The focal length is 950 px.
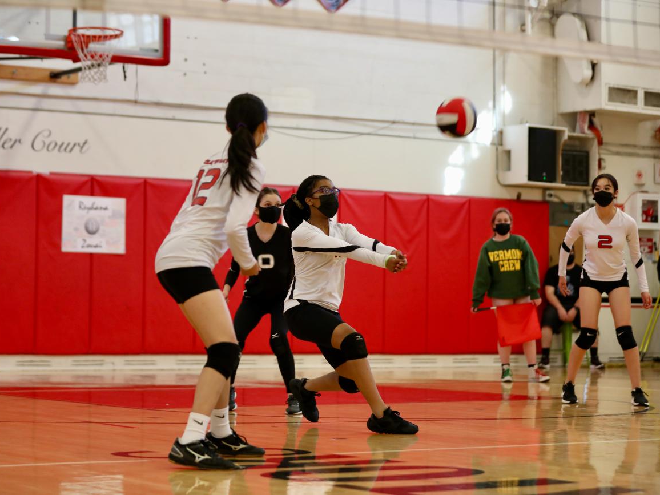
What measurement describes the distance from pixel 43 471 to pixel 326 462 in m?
1.28

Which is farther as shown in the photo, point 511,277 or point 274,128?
point 274,128

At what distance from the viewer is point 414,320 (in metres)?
15.7

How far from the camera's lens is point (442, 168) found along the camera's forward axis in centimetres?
1609

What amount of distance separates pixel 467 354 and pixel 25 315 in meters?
7.20

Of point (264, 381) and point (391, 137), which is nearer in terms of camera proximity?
point (264, 381)

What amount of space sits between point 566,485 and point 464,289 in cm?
1230

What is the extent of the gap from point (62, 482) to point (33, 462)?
0.63 m

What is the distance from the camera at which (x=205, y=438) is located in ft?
14.7

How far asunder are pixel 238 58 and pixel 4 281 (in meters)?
4.79

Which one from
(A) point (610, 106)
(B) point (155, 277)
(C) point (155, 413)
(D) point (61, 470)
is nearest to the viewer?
(D) point (61, 470)

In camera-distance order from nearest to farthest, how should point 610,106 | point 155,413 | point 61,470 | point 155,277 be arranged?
point 61,470, point 155,413, point 155,277, point 610,106

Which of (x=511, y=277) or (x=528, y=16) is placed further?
(x=528, y=16)

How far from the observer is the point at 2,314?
42.4ft

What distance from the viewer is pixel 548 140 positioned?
54.3 feet

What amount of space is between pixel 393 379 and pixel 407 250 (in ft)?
12.8

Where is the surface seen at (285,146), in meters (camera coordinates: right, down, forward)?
(-0.70, -1.58, 14.84)

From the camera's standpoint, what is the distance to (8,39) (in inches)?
434

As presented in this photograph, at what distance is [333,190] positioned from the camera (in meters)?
5.90

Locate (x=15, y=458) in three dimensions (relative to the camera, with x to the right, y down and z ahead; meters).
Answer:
(-1.50, 1.00, 4.51)

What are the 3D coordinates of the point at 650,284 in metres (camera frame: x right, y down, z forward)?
(5.98, 0.68, 17.85)

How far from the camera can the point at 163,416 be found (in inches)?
270

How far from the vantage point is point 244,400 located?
8.51m
